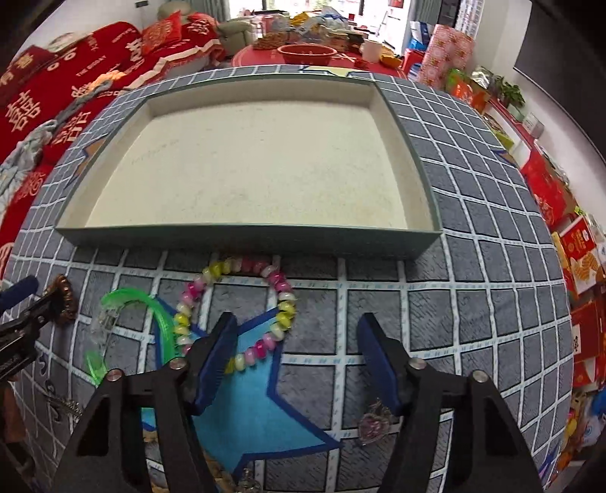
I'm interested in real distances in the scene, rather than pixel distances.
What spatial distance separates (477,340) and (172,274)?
20.8 centimetres

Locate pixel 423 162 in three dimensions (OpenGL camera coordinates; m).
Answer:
(0.122, 0.093, -0.185)

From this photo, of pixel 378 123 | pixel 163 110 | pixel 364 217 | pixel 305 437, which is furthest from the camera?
pixel 163 110

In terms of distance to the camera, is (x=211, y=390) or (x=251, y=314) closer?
(x=211, y=390)

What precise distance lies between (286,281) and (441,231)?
92 millimetres

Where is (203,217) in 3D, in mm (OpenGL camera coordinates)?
(-64, 29, -151)

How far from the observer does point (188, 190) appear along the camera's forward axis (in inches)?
6.36

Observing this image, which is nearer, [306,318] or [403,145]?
[306,318]

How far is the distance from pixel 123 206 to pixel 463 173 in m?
0.33

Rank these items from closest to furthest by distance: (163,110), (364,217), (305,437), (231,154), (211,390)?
(211,390) → (305,437) → (364,217) → (231,154) → (163,110)

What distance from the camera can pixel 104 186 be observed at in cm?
17.2

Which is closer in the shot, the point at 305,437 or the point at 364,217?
the point at 305,437

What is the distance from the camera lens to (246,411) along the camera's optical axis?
0.10 meters

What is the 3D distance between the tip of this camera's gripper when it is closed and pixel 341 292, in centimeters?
3.0

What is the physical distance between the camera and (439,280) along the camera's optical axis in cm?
13.4

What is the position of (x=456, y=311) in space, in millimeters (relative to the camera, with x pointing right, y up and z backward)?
(105, -35, -125)

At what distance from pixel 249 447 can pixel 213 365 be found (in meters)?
0.06

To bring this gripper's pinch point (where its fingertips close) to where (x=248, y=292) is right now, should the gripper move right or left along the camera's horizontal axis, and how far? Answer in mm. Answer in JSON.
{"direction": "left", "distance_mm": 29}

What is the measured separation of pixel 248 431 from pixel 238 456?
0.02 meters

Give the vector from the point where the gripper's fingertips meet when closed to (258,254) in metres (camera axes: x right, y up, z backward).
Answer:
(-0.024, 0.039, -0.011)

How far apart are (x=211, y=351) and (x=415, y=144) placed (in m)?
0.25

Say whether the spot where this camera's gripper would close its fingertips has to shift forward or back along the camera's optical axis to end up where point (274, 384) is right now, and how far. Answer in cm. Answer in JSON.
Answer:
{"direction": "back", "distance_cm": 2.0}

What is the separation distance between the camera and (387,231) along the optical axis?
10.8 cm

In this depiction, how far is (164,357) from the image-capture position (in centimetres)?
10.5

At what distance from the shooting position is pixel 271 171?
16.9cm

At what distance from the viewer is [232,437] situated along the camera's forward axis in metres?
0.10

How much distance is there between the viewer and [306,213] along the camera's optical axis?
15.2cm
